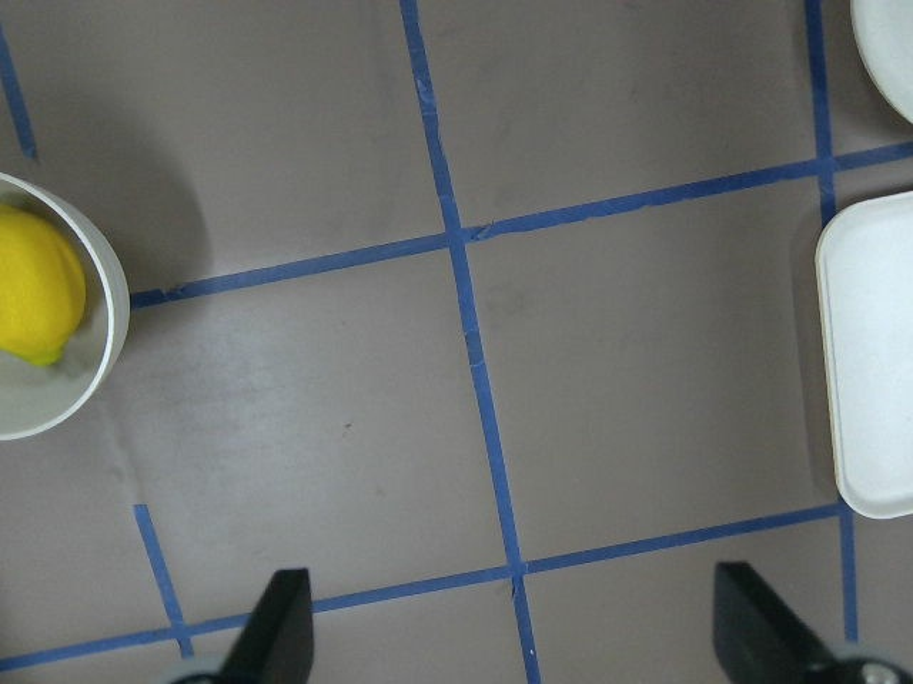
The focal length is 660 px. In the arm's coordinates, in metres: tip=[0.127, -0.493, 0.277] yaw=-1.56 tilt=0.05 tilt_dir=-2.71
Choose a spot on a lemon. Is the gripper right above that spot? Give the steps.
Lemon: at (43, 278)
Where the gripper would land: (469, 362)
Offset right in the image ≈ -0.238 m
Offset up in the image ≈ 0.066 m
Image right, in the arm's axes = (cos(yaw), sin(yaw)) = (cos(-1.56), sin(-1.56)) = (0.011, -1.000)
Image up, in the arm's axes = (-sin(yaw), cos(yaw)) = (1.000, 0.011)
Move = offset right · image right + offset up · image up = -0.238 · (0.011, -1.000) + 0.066 · (1.000, 0.011) = (0.063, 0.239) m
New position = tip + move = (0.127, -0.493) + (0.063, 0.239) = (0.190, -0.254) m
Length of the move = √(0.063² + 0.239²) = 0.247 m
Lined up (within 0.02 m)? 0.247 ≥ 0.02, so no
